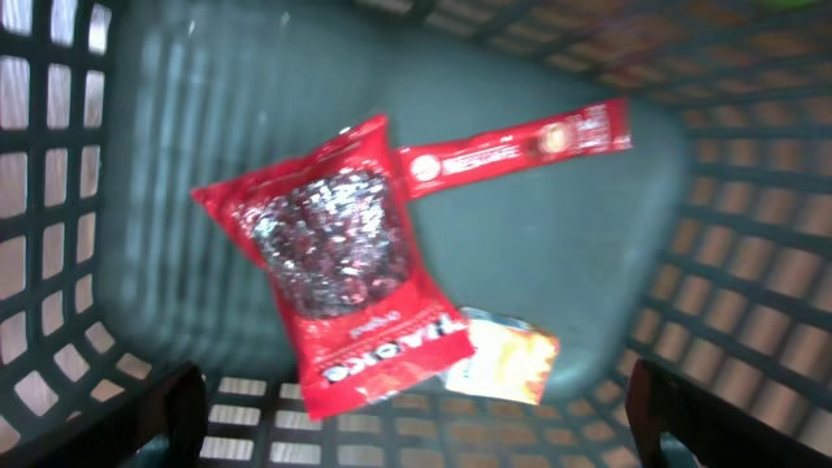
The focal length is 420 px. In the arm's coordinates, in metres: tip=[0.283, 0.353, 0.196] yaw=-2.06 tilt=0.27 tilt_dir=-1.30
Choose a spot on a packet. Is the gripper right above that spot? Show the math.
Packet: pixel (310, 213)
Where the gripper would land: (363, 226)
Offset right in the picture ≈ -0.028 m
Offset up in the picture ≈ 0.009 m
Picture right, in the arm's axes = (cos(yaw), sin(yaw)) = (cos(-2.06), sin(-2.06)) = (-0.470, -0.883)
Picture up, in the arm's axes = (-sin(yaw), cos(yaw)) = (0.883, -0.470)
Move = offset right × picture right + offset up × picture up = -0.028 × (-0.470, -0.883) + 0.009 × (0.883, -0.470) = (0.021, 0.020) m
Target = tip + move = (0.283, 0.353) + (0.021, 0.020) = (0.304, 0.373) m
Length of the move = √(0.021² + 0.020²) = 0.029 m
Lined up (within 0.02 m)? 0.029 ≥ 0.02, so no
